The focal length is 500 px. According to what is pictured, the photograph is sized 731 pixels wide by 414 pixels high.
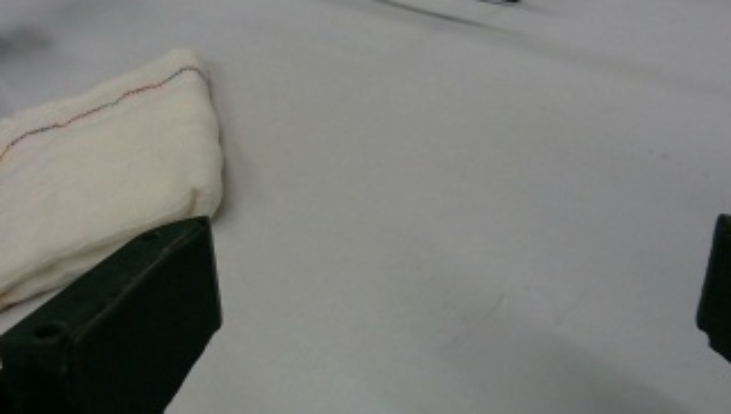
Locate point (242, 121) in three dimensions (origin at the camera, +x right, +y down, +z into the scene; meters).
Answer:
(-0.062, -0.044, 0.260)

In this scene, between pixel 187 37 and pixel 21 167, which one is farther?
pixel 187 37

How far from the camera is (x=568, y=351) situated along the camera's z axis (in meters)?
0.135

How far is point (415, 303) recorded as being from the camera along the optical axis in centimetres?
16.0

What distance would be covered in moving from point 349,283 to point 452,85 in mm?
109

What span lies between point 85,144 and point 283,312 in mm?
155

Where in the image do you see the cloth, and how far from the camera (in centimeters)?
(76, 180), 23.8 centimeters

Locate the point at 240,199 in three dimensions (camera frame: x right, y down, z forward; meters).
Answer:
(-0.054, -0.004, 0.221)

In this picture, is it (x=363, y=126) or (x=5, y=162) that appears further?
(x=5, y=162)

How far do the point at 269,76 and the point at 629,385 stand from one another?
233 millimetres

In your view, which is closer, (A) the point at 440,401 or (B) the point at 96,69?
(A) the point at 440,401

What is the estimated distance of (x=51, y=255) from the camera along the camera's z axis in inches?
8.13

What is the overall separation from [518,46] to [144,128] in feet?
0.615

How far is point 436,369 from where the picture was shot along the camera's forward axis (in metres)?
0.144

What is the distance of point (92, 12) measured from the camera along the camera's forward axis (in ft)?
1.432

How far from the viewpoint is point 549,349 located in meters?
0.137

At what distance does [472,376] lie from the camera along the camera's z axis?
0.139 meters

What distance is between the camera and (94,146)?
25.5 cm
